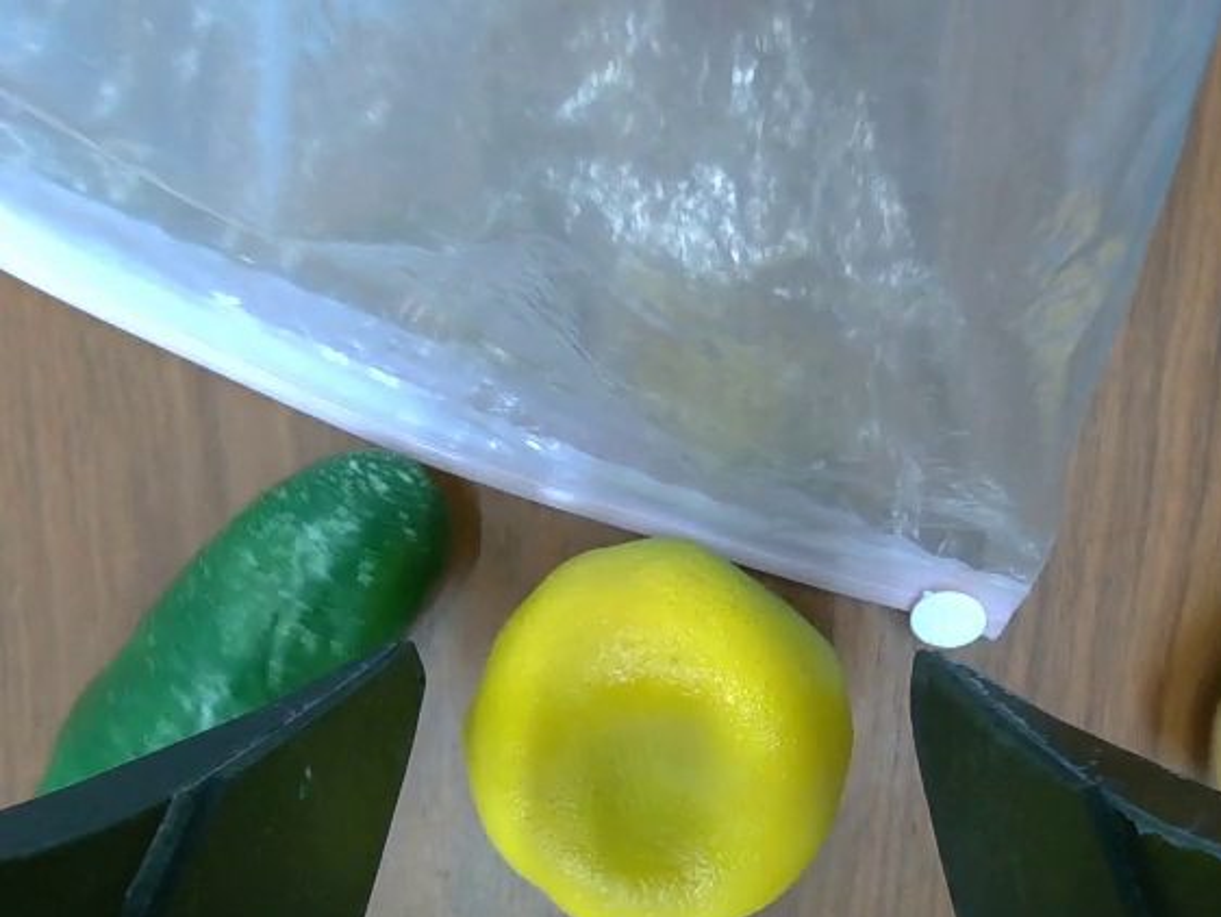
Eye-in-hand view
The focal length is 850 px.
In reality, the lemon at pixel (659, 722) is 6.7 centimeters wide.
Measured from the camera, the closer of the bag and the lemon at pixel (659, 722) is the lemon.
The camera sees the cucumber at a depth of 16.1 centimeters.
